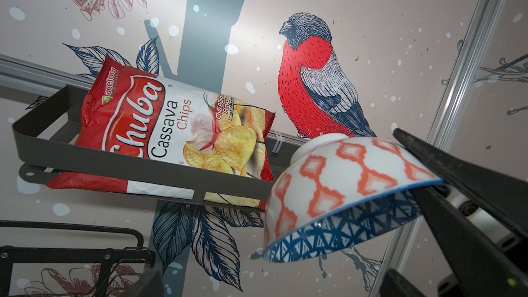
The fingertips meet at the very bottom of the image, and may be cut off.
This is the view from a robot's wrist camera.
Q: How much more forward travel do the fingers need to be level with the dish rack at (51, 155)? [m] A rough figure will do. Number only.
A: 0.15
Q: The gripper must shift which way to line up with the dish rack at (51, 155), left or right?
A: left
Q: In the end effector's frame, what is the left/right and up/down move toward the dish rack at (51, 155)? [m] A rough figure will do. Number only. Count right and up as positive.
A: [-0.23, -0.02]
